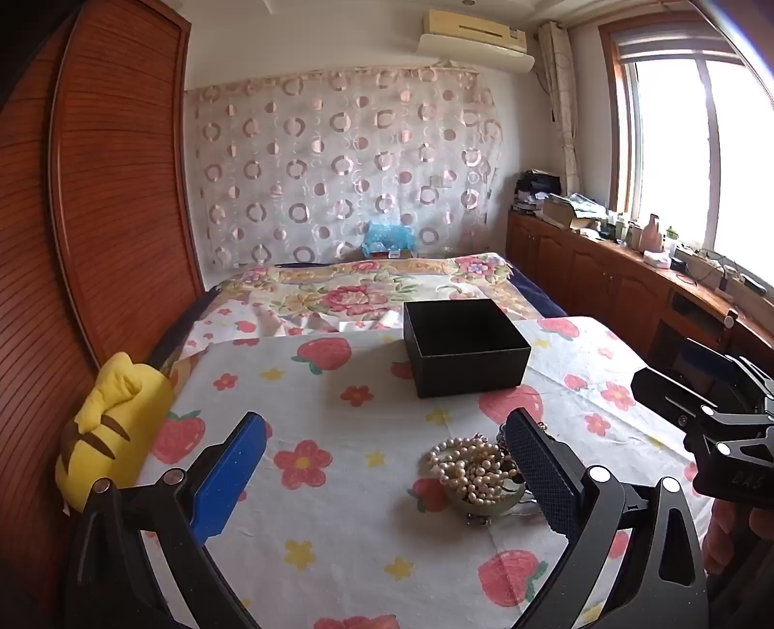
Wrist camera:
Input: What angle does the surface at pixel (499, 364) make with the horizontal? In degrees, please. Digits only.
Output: 90
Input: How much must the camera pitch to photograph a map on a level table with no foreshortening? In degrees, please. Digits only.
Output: 62
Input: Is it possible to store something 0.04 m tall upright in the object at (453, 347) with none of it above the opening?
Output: yes
